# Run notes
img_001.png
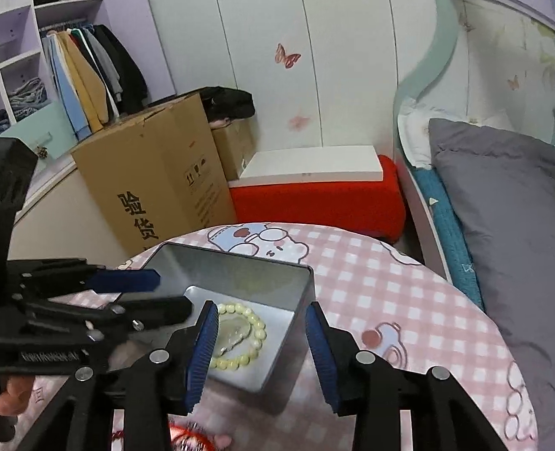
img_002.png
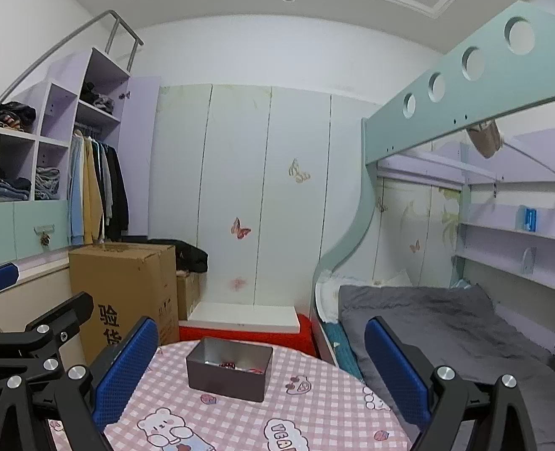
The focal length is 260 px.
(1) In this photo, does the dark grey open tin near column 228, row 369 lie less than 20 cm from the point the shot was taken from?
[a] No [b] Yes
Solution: a
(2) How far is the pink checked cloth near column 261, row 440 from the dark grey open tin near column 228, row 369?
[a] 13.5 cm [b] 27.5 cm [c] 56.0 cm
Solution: a
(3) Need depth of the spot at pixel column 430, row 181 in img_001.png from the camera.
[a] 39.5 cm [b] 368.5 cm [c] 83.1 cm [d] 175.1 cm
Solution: c
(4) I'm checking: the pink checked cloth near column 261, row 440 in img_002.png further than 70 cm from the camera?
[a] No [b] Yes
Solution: a
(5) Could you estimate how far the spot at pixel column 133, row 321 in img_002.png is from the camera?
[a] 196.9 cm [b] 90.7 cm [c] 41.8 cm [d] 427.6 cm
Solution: b
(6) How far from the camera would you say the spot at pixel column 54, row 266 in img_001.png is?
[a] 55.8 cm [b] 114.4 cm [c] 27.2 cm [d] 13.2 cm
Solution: d
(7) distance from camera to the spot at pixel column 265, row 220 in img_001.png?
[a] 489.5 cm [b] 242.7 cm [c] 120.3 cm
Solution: c
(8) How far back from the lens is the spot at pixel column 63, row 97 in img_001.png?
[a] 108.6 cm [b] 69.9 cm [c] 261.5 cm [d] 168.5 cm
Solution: b
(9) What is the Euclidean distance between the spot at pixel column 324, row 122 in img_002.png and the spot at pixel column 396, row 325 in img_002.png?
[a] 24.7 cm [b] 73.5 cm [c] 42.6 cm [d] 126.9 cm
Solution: d
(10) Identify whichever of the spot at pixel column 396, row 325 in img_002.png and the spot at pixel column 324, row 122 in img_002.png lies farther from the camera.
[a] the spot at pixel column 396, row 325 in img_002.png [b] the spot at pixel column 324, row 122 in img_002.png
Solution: b
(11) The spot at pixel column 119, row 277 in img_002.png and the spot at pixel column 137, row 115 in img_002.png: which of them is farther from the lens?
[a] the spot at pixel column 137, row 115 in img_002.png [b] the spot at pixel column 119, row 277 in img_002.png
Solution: a
